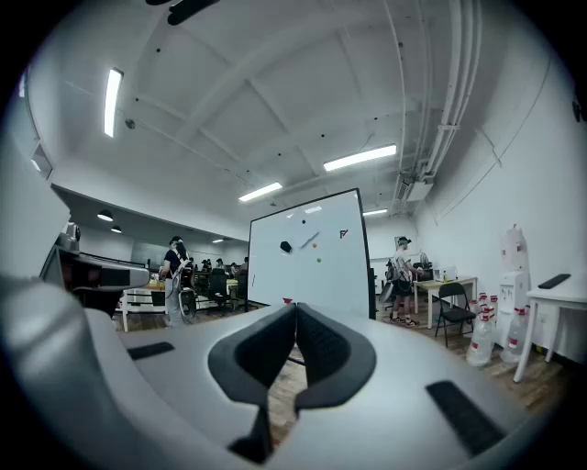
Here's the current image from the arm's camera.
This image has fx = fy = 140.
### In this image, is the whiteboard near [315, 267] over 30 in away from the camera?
yes

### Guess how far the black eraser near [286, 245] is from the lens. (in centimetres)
117.5 cm

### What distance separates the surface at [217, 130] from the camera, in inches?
90.4 in

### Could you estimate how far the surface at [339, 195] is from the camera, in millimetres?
1033 mm

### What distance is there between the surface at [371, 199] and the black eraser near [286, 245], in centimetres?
444.1 cm

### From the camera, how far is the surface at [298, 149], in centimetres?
292.7 cm

